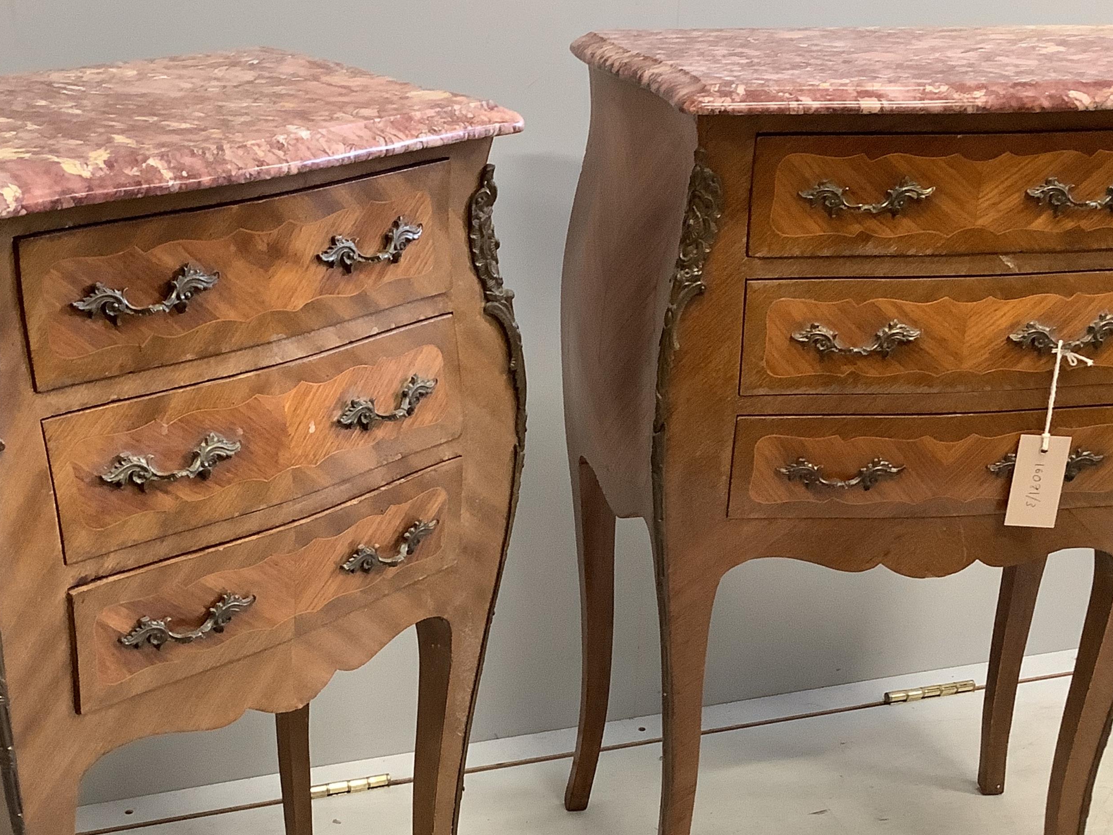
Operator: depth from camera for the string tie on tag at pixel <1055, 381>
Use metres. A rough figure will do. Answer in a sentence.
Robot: From where the picture was taken, the string tie on tag at pixel <1055, 381> is about 2.01 metres away.
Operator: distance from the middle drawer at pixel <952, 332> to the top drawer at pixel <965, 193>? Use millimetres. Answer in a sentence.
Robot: The 3D distance between the middle drawer at pixel <952, 332> and the top drawer at pixel <965, 193> comes to 114 millimetres.
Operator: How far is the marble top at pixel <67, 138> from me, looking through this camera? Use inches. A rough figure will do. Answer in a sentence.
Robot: The distance between the lens and the marble top at pixel <67, 138> is 68 inches.
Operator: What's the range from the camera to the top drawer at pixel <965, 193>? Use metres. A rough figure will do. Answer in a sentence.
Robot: In camera coordinates, the top drawer at pixel <965, 193> has a depth of 1.95 metres.
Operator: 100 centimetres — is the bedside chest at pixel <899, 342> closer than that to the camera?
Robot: no
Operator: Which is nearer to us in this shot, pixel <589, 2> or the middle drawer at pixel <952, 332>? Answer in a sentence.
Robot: From the camera's viewpoint, the closer of pixel <589, 2> and the middle drawer at pixel <952, 332> is the middle drawer at pixel <952, 332>.
